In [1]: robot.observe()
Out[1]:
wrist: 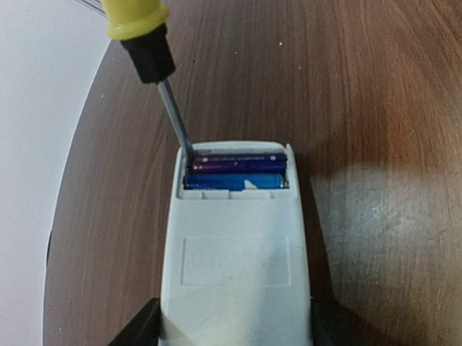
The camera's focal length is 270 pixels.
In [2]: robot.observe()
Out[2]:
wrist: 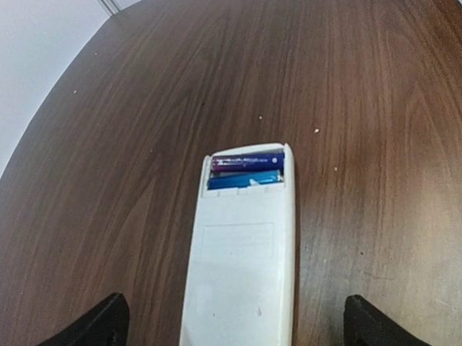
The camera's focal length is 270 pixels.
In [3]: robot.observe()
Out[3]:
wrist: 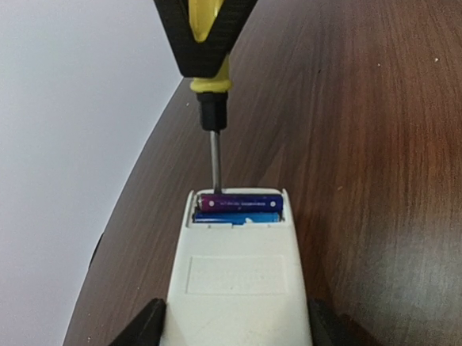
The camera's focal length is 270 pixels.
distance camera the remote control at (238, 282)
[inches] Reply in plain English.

3.7 inches or so.

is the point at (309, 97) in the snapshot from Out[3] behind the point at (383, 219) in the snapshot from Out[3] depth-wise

yes

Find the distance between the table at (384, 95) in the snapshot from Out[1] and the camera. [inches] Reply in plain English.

I'd estimate 4.1 inches.

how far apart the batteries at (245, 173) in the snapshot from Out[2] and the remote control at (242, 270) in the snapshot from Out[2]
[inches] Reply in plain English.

Best guess: 2.1 inches.

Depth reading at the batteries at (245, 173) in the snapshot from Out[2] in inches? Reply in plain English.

5.8 inches, roughly.

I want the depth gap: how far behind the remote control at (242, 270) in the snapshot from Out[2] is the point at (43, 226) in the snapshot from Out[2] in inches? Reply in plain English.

Estimated 4.5 inches.

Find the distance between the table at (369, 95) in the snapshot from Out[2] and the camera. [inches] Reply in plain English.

I'd estimate 6.2 inches.

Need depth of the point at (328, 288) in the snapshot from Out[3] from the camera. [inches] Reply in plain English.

It's about 4.3 inches away.

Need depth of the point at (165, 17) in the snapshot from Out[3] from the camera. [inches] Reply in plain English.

Depth: 3.6 inches.

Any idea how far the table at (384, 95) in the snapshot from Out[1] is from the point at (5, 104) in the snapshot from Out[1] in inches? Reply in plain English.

I get 26.8 inches.

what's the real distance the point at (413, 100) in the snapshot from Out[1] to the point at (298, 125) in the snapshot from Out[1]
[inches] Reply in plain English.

roughly 2.3 inches

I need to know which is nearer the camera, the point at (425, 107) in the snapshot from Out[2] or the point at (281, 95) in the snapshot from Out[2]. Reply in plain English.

The nearer one is the point at (425, 107) in the snapshot from Out[2].

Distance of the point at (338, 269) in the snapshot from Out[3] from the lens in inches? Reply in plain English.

Close to 4.3 inches.

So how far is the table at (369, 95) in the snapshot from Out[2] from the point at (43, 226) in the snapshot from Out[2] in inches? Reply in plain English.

approx 12.7 inches

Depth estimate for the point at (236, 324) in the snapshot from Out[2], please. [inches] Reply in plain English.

It's 4.2 inches away.

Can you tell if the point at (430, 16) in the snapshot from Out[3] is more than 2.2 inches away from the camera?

yes

